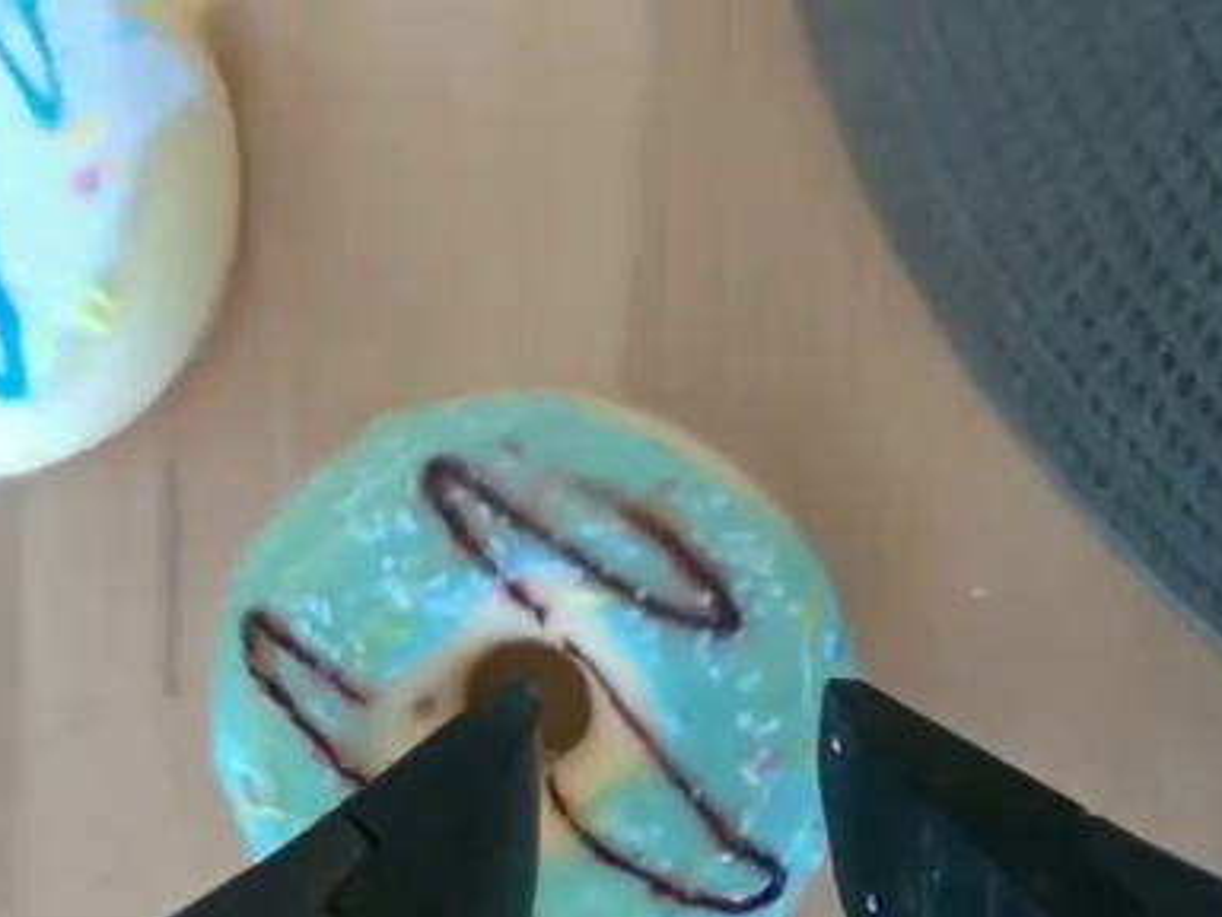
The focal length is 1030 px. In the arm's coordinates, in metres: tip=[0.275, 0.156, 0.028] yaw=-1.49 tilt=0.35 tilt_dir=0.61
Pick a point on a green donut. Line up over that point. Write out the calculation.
Green donut: at (711, 695)
Where the gripper would land: (699, 741)
Offset right in the image ≈ 0.000 m
Offset up in the image ≈ 0.005 m
Image right, in the arm's axes = (cos(yaw), sin(yaw)) = (cos(-1.49), sin(-1.49)) = (0.081, -0.997)
Image up, in the arm's axes = (-sin(yaw), cos(yaw)) = (0.997, 0.081)
Move = offset right × image right + offset up × image up = 0.000 × (0.081, -0.997) + 0.005 × (0.997, 0.081) = (0.005, 0.000) m
Target = tip + move = (0.275, 0.156) + (0.005, 0.000) = (0.280, 0.156) m
Length of the move = √(0.005² + 0.000²) = 0.005 m
Lined up before the move (within 0.02 m)? 0.005 < 0.02, so yes
